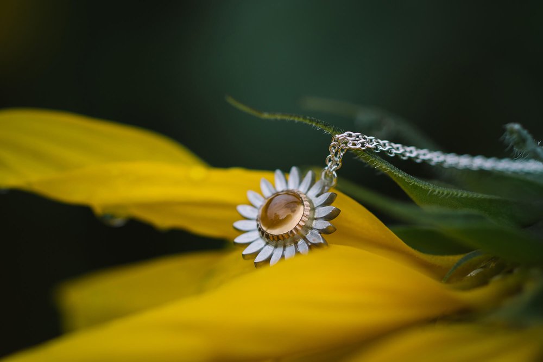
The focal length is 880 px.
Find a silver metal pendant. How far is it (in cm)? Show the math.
Pixel: (285, 218)
Edges: (242, 253), (328, 189)
Apparent size = sqrt((328 - 242)^2 + (253 - 189)^2) = 107 px
Real size: about 1.4 cm
Distance = focal length * real size / apparent size = 880 * 1.4 / 107 = 11.5 cm
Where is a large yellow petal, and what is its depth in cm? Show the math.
Pixel: (209, 204)
Edges: (23, 185), (456, 256)
Apparent size = sqrt((456 - 23)^2 + (256 - 185)^2) = 439 px
Real size: about 5.9 cm
Distance = focal length * real size / apparent size = 880 * 5.9 / 439 = 11.8 cm
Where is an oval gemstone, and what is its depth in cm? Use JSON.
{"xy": [281, 213], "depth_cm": 11.6}
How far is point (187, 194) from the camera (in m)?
0.12
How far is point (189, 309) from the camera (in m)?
0.09
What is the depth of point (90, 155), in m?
0.13
